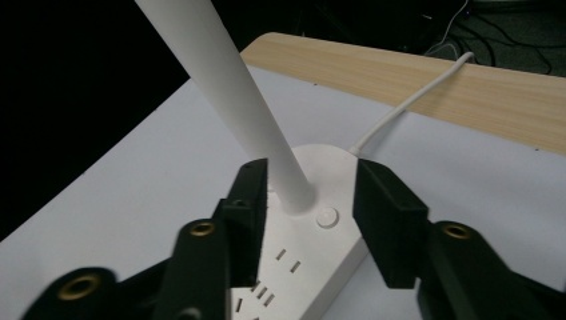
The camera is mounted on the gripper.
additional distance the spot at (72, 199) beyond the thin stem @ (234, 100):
237 mm
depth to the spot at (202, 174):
300 mm
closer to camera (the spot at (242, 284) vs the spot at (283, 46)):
the spot at (242, 284)
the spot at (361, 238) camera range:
173 mm
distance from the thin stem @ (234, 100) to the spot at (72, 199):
346 mm
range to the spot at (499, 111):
242 mm
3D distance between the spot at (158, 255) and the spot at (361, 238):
183 mm
